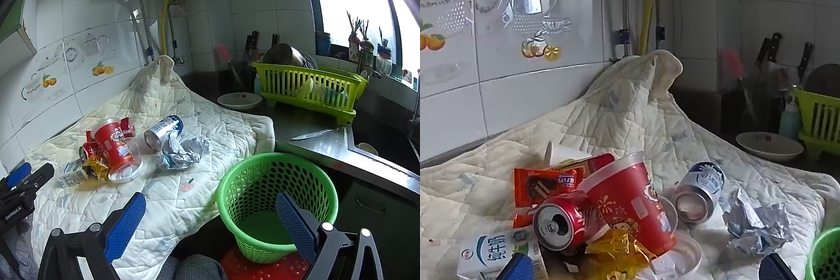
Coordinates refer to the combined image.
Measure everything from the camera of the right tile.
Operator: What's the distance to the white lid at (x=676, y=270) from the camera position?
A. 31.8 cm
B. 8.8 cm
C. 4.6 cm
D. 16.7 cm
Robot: A
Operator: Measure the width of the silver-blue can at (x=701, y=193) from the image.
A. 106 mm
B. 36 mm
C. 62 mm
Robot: C
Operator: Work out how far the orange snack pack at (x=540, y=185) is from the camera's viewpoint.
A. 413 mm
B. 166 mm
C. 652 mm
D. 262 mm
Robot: A
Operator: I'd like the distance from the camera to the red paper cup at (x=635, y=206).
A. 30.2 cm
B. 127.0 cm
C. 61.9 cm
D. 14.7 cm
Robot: A
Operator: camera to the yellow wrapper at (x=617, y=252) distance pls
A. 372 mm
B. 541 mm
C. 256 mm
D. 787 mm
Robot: C
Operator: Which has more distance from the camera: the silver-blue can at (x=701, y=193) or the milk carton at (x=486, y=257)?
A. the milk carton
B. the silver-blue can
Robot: B
